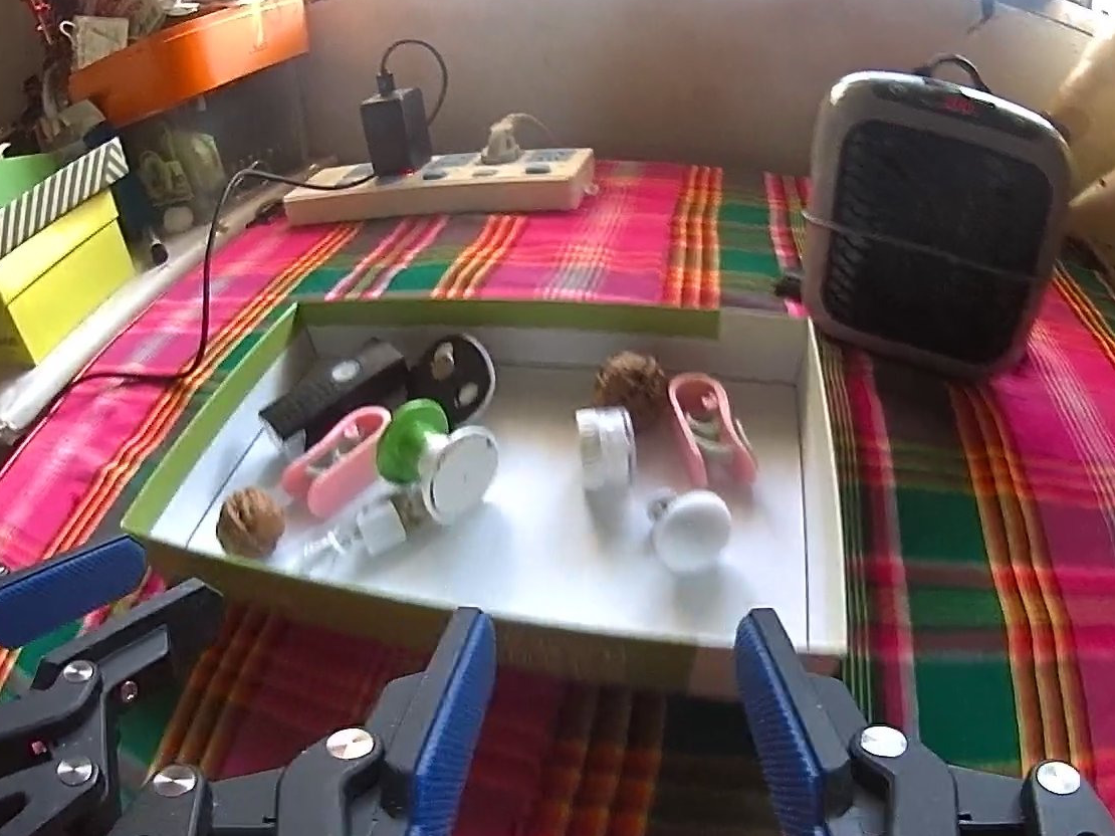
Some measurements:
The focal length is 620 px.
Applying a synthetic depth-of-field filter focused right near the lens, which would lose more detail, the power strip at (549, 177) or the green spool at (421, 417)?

the power strip

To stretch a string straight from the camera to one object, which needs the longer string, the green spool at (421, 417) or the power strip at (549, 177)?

the power strip

